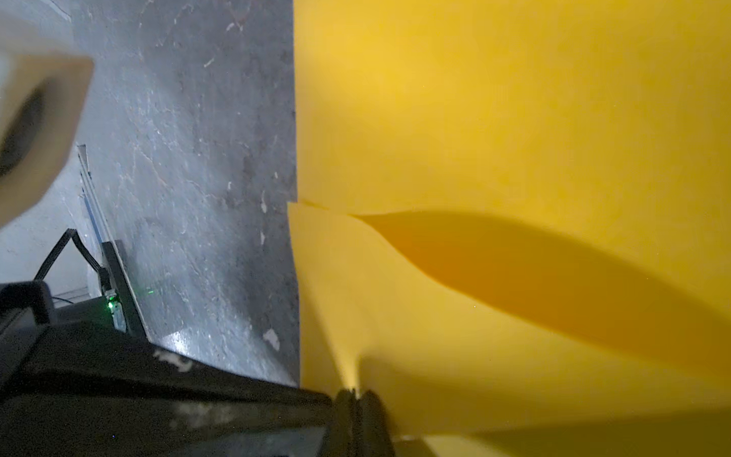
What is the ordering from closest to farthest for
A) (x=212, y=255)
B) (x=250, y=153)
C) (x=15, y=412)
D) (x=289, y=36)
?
(x=15, y=412), (x=289, y=36), (x=250, y=153), (x=212, y=255)

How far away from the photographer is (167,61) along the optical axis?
171 mm

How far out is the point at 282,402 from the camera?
9.9 centimetres

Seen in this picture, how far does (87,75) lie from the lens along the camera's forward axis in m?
0.066

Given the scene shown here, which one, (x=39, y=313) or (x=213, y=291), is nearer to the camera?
(x=39, y=313)

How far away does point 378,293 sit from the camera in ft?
0.278

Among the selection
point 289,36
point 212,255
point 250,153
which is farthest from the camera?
point 212,255

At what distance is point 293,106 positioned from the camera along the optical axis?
0.327 feet

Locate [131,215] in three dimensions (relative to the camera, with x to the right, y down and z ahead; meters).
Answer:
(-0.213, -0.012, 0.303)

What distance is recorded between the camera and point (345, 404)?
0.087 metres

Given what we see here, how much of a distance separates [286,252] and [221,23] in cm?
8.3

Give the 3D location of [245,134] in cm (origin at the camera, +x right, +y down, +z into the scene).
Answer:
(-4.5, -3.3, 12.4)

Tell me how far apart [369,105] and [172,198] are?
17.2cm

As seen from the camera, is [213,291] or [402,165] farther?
[213,291]

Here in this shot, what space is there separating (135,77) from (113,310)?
254 millimetres

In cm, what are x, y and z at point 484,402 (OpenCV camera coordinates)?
(2.3, 3.2, 6.9)

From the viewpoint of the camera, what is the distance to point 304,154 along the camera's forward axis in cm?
9.8

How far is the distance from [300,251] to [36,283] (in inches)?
3.45

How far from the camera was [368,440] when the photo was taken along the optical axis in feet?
0.245

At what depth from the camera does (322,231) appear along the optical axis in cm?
9.6

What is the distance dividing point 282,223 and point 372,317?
0.155 feet

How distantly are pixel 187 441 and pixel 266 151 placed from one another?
0.259 feet

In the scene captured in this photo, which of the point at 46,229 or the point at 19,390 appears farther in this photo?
the point at 46,229
